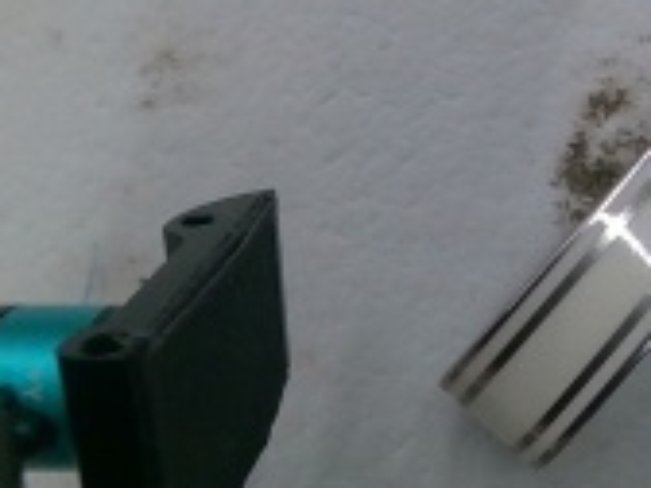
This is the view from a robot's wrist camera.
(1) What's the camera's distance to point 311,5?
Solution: 13.7 cm.
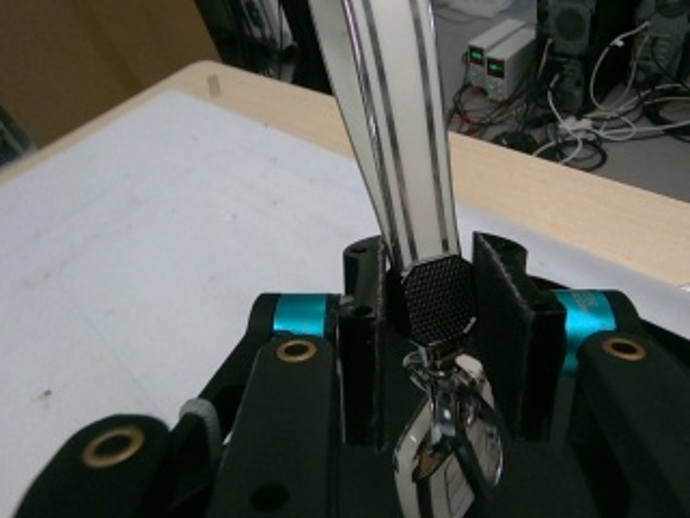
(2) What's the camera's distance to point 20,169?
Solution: 54.4 cm.
